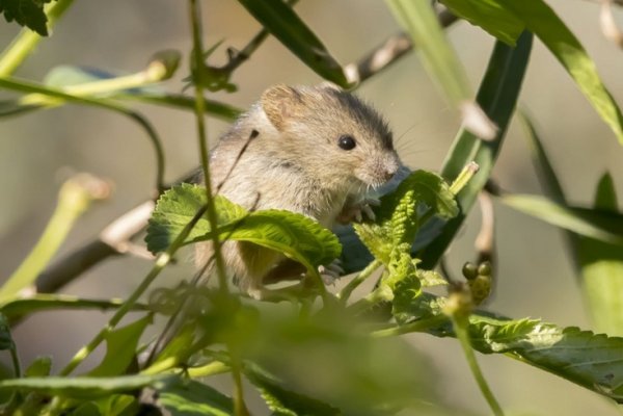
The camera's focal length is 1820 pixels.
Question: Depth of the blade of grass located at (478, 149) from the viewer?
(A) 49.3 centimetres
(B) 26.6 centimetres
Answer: A

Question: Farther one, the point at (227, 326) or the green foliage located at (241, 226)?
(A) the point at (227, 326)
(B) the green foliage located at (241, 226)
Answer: B

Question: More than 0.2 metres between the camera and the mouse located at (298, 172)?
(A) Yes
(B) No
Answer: A

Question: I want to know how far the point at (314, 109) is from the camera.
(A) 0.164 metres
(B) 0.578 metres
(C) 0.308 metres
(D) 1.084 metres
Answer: B

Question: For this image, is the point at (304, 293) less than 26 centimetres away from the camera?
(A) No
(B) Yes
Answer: A

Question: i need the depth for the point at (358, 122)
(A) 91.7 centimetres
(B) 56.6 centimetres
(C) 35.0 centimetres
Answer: B

